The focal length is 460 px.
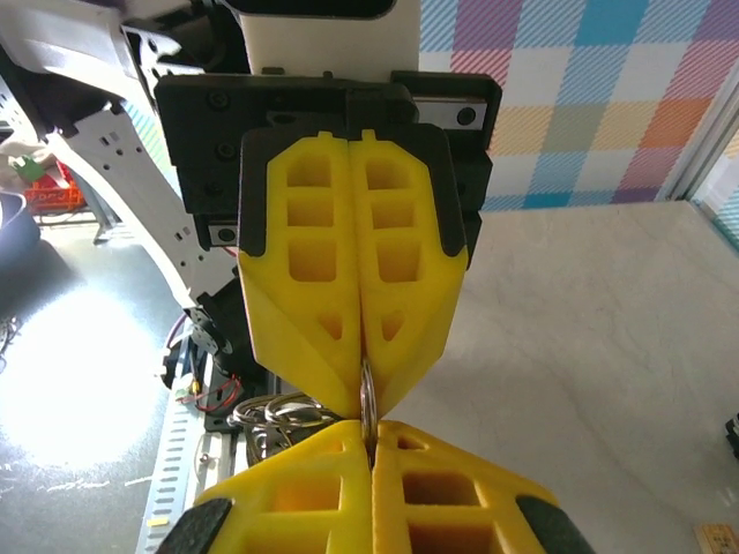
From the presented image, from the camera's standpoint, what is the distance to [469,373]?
1.874 ft

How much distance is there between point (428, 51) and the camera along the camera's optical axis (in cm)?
62.2

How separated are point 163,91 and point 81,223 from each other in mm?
783

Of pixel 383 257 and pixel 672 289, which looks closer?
pixel 383 257

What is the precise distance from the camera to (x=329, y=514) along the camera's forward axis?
0.061 metres

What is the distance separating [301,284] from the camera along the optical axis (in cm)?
9.4

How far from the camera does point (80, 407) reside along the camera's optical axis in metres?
0.545

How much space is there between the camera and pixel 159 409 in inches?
21.42

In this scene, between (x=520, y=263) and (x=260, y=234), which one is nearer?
(x=260, y=234)

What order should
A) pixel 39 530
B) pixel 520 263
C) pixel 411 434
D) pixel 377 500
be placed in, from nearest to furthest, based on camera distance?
pixel 377 500, pixel 411 434, pixel 39 530, pixel 520 263

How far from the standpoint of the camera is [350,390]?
8.8 cm

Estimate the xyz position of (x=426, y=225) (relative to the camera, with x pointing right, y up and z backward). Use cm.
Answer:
(1.4, 1.2, -10.3)

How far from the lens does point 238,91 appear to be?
122 mm

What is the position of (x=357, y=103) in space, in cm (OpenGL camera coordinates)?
(-0.2, 4.6, -12.0)

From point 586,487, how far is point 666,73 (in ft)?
2.008

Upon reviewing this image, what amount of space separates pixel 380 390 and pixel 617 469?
52.0cm

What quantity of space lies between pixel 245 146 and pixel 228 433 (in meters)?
0.478

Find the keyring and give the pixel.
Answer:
(367, 398)
